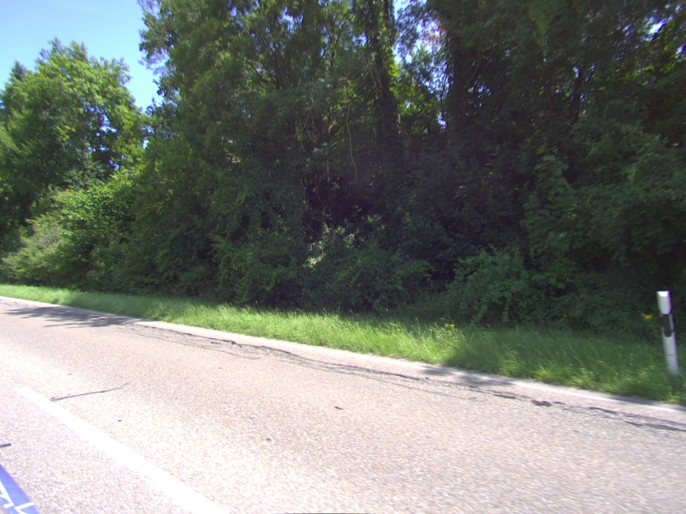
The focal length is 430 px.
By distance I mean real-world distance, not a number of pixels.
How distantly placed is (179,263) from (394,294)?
10521 millimetres

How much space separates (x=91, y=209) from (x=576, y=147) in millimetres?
24011

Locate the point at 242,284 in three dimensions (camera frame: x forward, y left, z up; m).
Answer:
(13.27, 3.15, -0.83)

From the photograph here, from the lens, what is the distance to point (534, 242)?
36.3 feet

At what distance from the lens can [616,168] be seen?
32.2ft

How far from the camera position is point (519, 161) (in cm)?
1179

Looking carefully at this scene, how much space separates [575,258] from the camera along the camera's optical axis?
1063cm

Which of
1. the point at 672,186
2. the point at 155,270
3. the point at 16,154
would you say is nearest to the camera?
the point at 672,186

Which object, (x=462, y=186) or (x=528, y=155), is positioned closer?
(x=528, y=155)

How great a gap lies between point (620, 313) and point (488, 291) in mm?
2646

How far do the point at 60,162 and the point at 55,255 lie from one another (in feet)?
48.6

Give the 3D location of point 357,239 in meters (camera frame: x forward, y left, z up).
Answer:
(16.03, -0.54, 0.65)

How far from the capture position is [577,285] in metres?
9.29

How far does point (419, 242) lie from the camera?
1187 centimetres

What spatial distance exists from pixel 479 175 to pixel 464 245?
6.35 feet

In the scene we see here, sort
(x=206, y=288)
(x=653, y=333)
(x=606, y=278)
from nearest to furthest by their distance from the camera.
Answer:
(x=653, y=333) → (x=606, y=278) → (x=206, y=288)

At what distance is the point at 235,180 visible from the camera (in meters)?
16.4

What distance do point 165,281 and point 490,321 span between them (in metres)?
14.2

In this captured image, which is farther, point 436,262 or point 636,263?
point 436,262

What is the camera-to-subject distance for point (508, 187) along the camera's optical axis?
38.4ft

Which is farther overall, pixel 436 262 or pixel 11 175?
pixel 11 175

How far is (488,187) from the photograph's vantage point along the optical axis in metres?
11.7

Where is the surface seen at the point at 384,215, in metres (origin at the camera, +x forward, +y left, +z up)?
(15.79, -1.53, 1.48)
